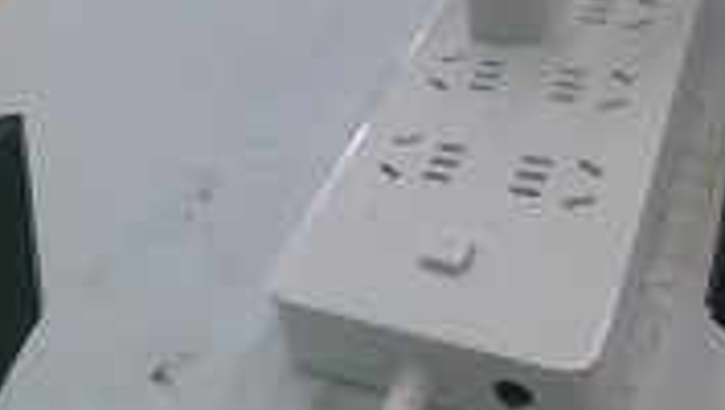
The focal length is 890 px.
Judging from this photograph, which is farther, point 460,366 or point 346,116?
point 346,116

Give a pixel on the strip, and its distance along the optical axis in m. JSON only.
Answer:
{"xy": [514, 174], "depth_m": 0.252}

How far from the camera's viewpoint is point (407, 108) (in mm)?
281

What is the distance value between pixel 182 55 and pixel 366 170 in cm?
15.4

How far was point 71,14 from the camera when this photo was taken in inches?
16.77

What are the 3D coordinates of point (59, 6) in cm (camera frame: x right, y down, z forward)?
(-15.4, -10.1, 43.6)

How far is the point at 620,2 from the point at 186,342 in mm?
182

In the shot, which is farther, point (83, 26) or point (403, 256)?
point (83, 26)

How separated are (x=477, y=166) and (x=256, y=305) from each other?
0.08 metres

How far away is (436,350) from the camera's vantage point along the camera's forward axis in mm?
218

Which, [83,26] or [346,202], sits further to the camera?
[83,26]

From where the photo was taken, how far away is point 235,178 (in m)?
0.32

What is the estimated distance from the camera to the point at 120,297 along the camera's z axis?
28.1 cm

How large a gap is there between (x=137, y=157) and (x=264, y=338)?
0.11m

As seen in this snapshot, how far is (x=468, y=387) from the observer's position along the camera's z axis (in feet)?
0.73

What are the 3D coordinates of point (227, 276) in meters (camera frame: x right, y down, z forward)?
(-0.043, 0.022, 0.281)

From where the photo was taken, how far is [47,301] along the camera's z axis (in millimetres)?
285

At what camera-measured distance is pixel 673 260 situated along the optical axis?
260mm
